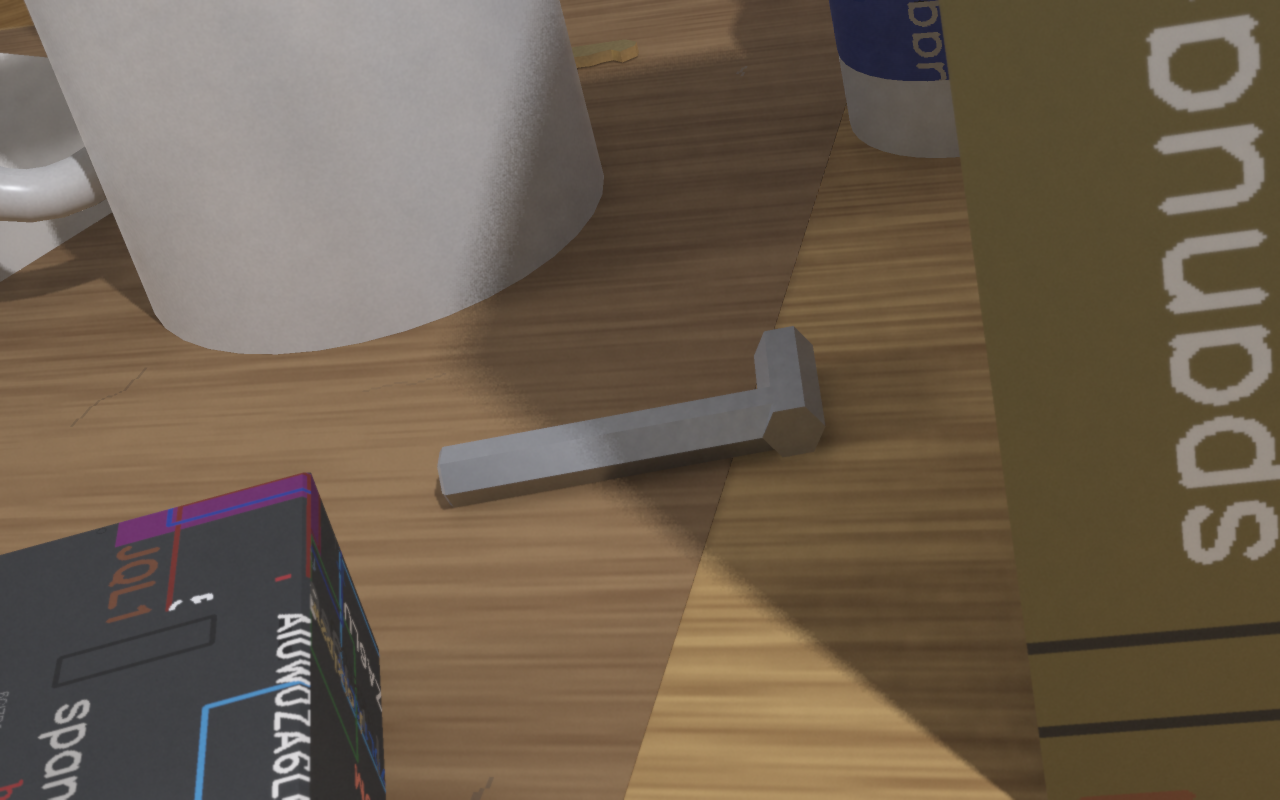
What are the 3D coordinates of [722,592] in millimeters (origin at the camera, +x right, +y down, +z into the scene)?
(11, 25, 232)

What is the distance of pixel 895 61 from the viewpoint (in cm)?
31.6

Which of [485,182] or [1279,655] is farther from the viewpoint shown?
[485,182]

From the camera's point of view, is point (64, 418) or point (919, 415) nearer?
point (919, 415)

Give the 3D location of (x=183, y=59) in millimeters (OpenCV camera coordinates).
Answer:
(-72, -54, 285)

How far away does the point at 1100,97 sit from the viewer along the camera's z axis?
0.143m

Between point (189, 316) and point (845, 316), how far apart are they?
0.118 metres

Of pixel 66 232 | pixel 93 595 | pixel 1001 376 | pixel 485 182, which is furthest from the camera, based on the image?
pixel 66 232

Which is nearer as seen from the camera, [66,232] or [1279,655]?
[1279,655]

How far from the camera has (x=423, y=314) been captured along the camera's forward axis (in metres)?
0.311

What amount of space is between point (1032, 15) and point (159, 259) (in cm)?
21.0

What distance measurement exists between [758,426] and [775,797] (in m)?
0.066

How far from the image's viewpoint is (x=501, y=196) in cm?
31.0

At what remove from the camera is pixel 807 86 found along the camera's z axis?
1.185 feet

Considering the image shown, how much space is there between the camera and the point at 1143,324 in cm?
15.3

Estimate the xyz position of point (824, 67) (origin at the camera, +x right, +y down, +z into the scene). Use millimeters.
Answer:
(38, -68, 367)

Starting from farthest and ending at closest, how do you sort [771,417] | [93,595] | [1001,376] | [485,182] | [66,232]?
[66,232] → [485,182] → [771,417] → [93,595] → [1001,376]

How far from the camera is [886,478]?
0.245 meters

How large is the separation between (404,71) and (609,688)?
0.386 feet

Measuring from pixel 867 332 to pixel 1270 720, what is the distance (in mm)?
113

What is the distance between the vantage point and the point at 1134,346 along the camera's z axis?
155 mm

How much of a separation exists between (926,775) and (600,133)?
195 millimetres

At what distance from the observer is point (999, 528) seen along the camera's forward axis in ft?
0.758
